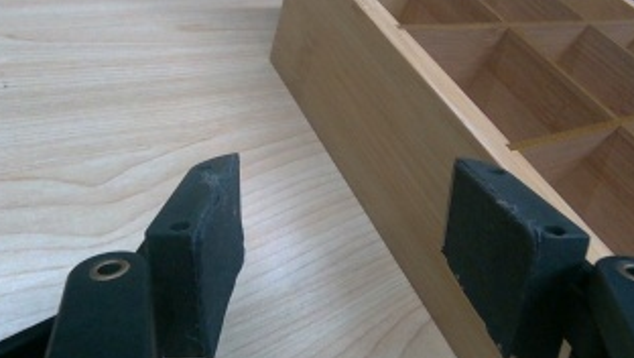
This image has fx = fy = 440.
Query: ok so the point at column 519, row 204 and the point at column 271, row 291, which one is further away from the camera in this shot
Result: point at column 271, row 291
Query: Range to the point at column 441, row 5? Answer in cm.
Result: 24.7
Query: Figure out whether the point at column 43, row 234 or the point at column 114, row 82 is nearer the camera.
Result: point at column 43, row 234
